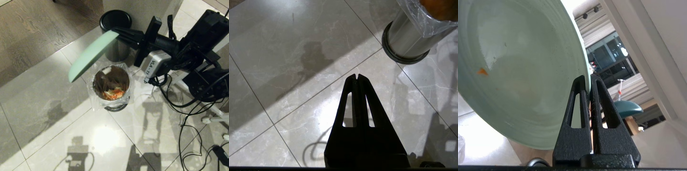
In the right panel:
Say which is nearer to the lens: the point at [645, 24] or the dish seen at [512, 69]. dish seen at [512, 69]
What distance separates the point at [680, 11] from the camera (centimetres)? 26.2
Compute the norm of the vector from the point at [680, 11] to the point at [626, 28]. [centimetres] 27.2
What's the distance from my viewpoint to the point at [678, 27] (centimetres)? 28.8
